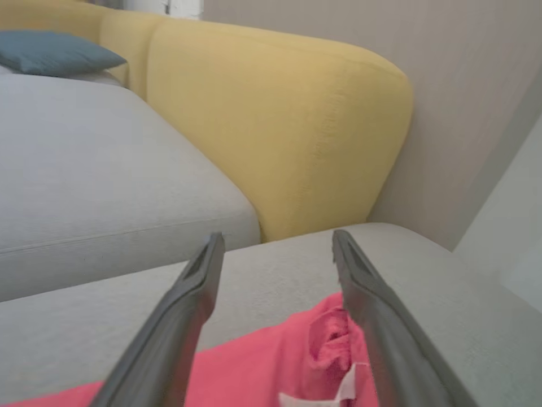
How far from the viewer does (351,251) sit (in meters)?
0.091

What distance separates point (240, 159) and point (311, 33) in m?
0.539

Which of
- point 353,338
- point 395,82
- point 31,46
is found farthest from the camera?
point 31,46

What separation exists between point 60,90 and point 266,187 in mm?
825

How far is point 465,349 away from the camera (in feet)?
1.000

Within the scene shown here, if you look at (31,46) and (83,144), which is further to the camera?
(31,46)

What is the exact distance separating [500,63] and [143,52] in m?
1.361

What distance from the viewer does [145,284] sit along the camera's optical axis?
311mm

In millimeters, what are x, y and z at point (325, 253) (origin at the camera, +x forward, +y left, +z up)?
(428, -86, -78)

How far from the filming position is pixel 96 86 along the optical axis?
112.0cm

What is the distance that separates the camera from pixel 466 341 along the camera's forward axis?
318mm

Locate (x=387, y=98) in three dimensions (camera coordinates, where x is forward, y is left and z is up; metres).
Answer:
(0.549, -0.231, 0.208)

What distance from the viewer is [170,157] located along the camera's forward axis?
661 millimetres

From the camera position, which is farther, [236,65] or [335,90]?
[236,65]

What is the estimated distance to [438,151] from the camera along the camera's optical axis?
0.639 m

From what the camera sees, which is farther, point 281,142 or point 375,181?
point 375,181

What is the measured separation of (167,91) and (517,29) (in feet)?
3.452

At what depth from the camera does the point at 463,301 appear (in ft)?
1.294

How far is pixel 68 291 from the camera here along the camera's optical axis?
280 millimetres

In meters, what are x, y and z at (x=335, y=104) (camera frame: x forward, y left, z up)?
(0.505, -0.117, 0.179)

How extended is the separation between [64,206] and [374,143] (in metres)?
0.573

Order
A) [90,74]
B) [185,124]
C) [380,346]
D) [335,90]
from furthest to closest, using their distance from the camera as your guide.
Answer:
1. [90,74]
2. [185,124]
3. [335,90]
4. [380,346]

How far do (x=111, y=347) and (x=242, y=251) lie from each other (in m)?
0.206
